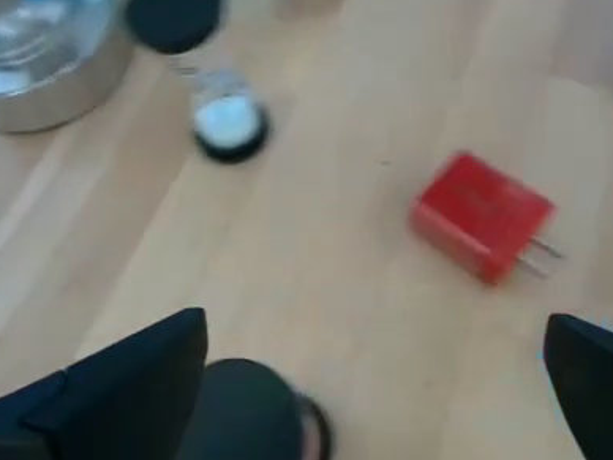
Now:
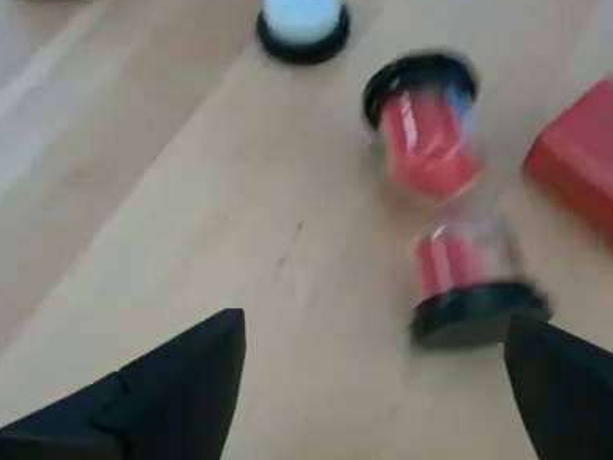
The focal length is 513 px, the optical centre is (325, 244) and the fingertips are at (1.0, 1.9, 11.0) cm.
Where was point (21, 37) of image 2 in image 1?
[15, 167]
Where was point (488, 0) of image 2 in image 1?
[380, 82]
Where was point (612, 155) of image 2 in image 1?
[465, 216]
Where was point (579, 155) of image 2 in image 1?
[441, 219]
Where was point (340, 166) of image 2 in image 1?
[276, 242]
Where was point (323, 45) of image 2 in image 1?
[250, 144]
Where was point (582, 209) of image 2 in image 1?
[453, 256]
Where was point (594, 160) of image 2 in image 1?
[452, 221]
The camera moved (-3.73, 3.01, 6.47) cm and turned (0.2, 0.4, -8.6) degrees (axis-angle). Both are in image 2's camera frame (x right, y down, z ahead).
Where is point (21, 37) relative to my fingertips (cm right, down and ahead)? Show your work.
Match in image 1: (15, 167)
Lens distortion: small
Without the rotation = (15, 167) rotated by (-0.2, -0.4, 8.6) degrees = (25, 123)
Disparity in y = 123 - 37 = 86 px
Pixels from centre = 123 - 244 = -121 px
Depth = (focal length * move down - pixels from centre * move ahead) / disparity = (513 * 3.01 - (-121) * 6.47) / 86 = (1544.13 - (-782.87)) / 86 = 2327 / 86 = 27.1 cm
Right of the camera: about -16.3 cm
Down from the camera: about -11.0 cm
Offset = (right, down, depth) - fingertips = (-16.3, -11.0, 27.1) - (1.0, 1.9, 11.0) = (-17.3, -12.9, 16.1) cm
Would closing now pinch that exact spot? no
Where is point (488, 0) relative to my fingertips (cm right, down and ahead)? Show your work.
Match in image 1: (380, 82)
Lens distortion: small
Without the rotation = (380, 82) rotated by (-0.2, -0.4, 8.6) degrees = (400, 94)
Disparity in y = 94 - 0 = 94 px
Pixels from centre = 94 - 244 = -150 px
Depth = (focal length * move down - pixels from centre * move ahead) / disparity = (513 * 3.01 - (-150) * 6.47) / 94 = (1544.13 - (-970.5)) / 94 = 2514.63 / 94 = 26.8 cm
Right of the camera: about 8.6 cm
Down from the camera: about -12.8 cm
Offset = (right, down, depth) - fingertips = (8.6, -12.8, 26.8) - (1.0, 1.9, 11.0) = (7.6, -14.7, 15.8) cm
Would closing now pinch that exact spot? no
